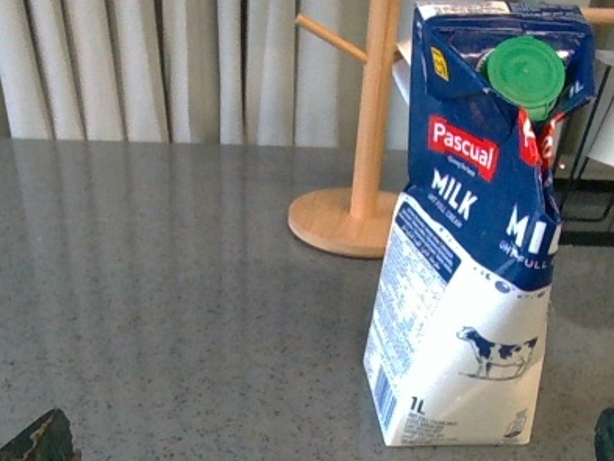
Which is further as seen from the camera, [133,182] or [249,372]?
[133,182]

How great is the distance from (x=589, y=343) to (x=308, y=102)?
435 millimetres

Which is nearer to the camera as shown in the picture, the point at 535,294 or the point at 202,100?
the point at 535,294

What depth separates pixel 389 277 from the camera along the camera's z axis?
1.085ft

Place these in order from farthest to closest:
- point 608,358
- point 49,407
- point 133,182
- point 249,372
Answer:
1. point 133,182
2. point 608,358
3. point 249,372
4. point 49,407

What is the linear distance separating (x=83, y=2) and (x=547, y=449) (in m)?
0.624

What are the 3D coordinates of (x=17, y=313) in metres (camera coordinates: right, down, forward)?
(-0.193, 0.055, 0.402)

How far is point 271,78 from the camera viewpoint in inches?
28.39

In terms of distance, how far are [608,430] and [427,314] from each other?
7.54 inches

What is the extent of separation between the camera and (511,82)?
248 millimetres

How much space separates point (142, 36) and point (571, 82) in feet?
1.810

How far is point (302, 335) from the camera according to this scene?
39.7cm

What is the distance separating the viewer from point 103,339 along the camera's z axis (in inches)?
15.00

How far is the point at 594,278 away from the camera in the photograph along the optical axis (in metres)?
0.493

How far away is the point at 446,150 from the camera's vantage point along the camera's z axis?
0.925ft

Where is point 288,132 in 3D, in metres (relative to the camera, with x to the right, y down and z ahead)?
(-0.023, -0.115, 0.752)

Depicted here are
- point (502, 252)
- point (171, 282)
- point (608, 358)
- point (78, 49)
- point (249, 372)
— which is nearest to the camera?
point (502, 252)

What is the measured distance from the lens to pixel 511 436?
0.312 metres

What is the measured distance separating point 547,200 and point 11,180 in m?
0.556

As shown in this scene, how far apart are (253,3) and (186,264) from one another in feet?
1.108

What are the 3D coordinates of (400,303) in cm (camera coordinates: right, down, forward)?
(4.6, 3.7, 31.2)

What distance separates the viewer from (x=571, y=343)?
41.0 cm

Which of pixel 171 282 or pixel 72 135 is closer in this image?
pixel 171 282
